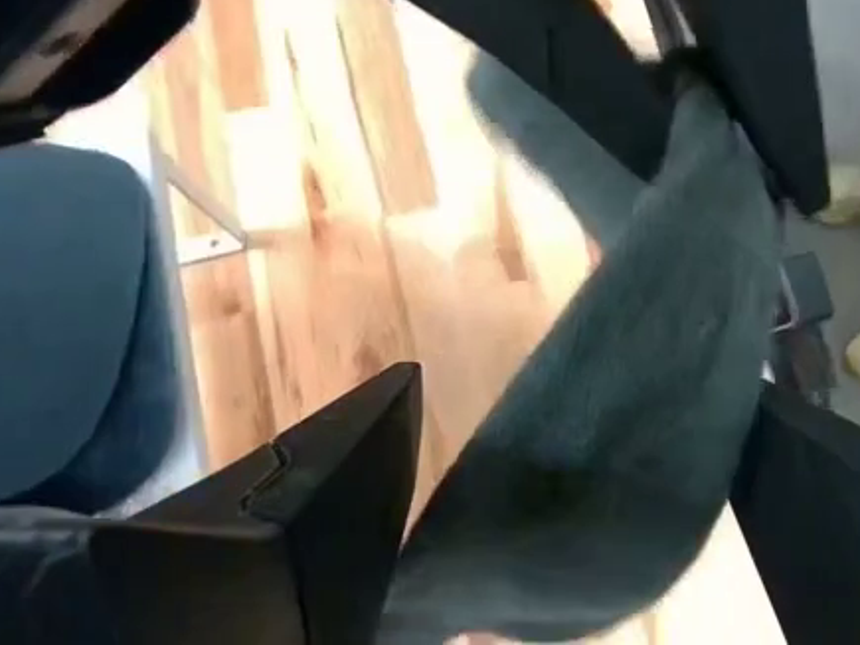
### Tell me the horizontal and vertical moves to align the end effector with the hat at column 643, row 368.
Right 6 mm, up 20 mm

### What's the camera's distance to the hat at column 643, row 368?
77 mm

